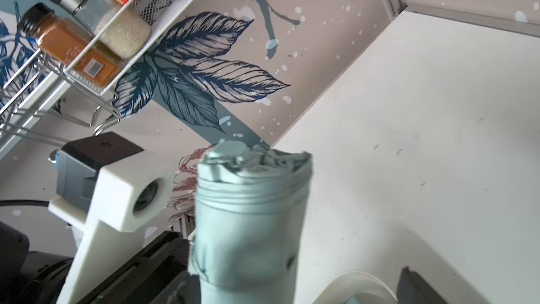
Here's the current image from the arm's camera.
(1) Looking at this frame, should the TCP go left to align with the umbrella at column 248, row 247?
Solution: Yes
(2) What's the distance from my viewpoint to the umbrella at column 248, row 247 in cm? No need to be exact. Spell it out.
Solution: Eleven centimetres
